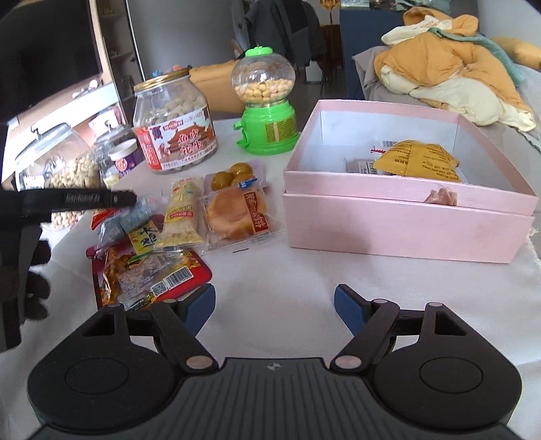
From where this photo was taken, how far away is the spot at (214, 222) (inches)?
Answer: About 8.2 in
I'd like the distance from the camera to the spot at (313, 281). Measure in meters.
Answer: About 0.172 m
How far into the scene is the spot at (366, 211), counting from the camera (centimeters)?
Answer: About 15.7 cm
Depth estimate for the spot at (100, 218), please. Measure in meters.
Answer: About 0.247 m
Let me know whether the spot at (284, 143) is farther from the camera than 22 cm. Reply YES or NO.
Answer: YES
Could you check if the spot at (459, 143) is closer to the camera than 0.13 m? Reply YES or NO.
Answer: NO
